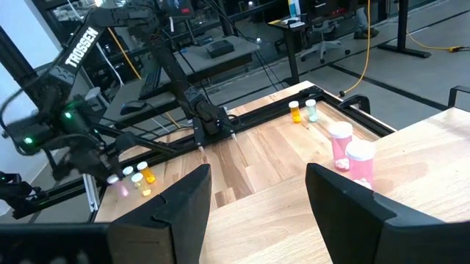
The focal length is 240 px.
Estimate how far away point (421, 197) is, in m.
0.244
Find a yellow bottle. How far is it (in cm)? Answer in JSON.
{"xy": [142, 166], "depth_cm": 64.0}
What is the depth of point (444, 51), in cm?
261.0
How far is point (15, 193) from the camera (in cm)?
67.8
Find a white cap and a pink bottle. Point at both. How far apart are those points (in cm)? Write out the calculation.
White cap: pixel (340, 129), depth ≈ 27.6 cm
Pink bottle: pixel (361, 147), depth ≈ 24.3 cm
Gap in the image plane ≈ 2.1 cm
Depth gap = 27.6 − 24.3 = 3.3 cm
Straight-line distance = √(gap in the image plane² + depth gap²) = √(2.1² + 3.3²) = 3.9 cm
